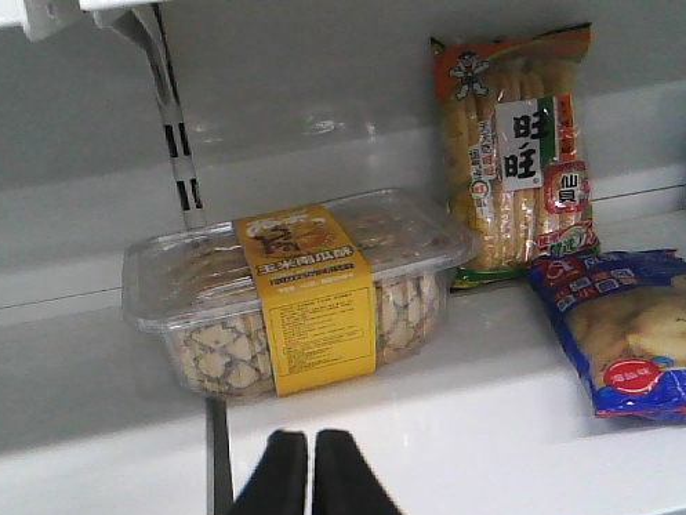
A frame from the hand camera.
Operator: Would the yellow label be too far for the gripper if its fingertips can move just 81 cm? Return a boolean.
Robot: False
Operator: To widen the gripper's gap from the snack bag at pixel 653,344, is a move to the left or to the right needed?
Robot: Left.
